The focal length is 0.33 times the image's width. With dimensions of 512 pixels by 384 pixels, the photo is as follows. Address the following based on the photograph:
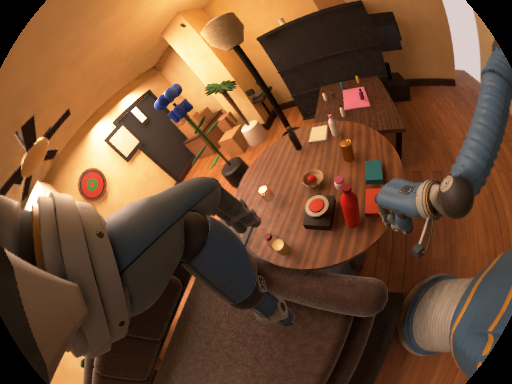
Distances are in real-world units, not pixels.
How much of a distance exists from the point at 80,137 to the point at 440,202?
4.67m

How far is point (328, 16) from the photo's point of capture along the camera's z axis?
1179 millimetres

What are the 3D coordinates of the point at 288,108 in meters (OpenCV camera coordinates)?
(0.724, -1.859, 3.458)

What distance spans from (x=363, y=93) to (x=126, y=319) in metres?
2.29

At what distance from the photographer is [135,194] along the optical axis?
3.27m

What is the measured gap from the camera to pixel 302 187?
94.9 centimetres

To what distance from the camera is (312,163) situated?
1.01m

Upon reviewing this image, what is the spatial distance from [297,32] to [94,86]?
3291 millimetres

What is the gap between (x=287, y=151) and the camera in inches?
48.21

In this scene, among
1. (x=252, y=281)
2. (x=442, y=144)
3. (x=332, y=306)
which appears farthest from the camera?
(x=442, y=144)

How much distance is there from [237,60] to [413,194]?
11.609 ft

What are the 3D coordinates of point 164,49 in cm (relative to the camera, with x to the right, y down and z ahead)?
(-225.8, -351.7, 274.9)

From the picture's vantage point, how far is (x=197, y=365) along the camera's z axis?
0.68 metres

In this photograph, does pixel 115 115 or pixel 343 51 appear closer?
pixel 343 51

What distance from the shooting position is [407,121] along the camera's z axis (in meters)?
1.53

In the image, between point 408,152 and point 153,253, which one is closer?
point 153,253

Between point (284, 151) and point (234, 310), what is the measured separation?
1.15 meters

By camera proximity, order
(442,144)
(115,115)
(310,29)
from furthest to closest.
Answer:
(115,115)
(310,29)
(442,144)

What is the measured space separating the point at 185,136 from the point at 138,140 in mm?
1384

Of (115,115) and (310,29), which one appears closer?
(310,29)

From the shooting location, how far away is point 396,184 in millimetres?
352

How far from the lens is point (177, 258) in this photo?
8.9 centimetres

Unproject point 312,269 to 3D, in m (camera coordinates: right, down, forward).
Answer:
(0.245, 0.336, 0.664)
